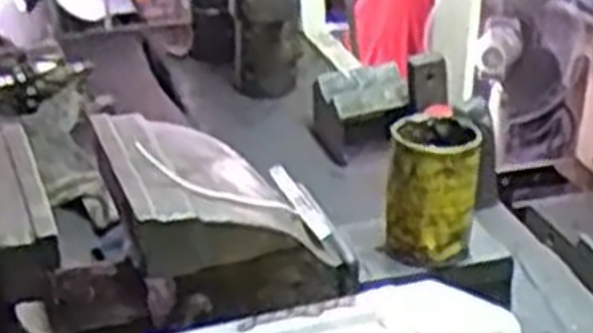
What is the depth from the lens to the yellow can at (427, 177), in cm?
102.2
